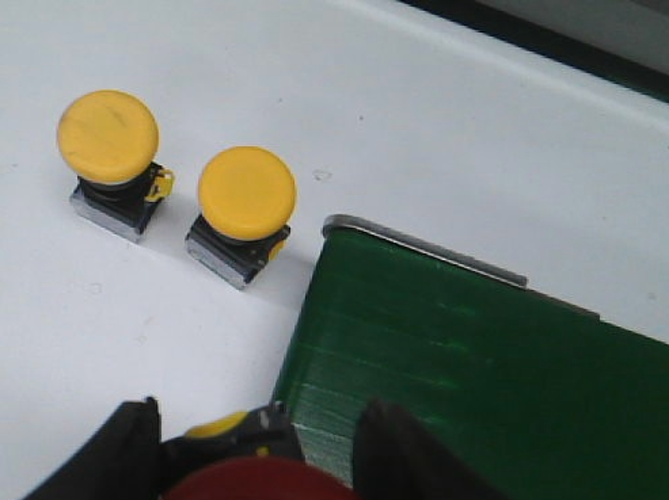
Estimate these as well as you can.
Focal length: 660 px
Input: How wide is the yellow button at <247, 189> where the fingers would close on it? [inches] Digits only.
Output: 1.5
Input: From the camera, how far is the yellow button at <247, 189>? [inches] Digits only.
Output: 10.0
